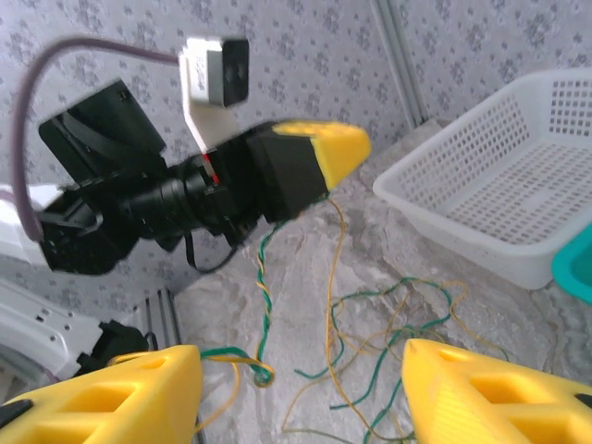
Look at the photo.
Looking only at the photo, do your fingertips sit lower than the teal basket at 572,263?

Yes.

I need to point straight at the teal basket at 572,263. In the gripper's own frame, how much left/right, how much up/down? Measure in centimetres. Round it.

Go 23 cm right and 8 cm down.

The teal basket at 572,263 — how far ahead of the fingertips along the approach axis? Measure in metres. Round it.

Close to 0.18 m.

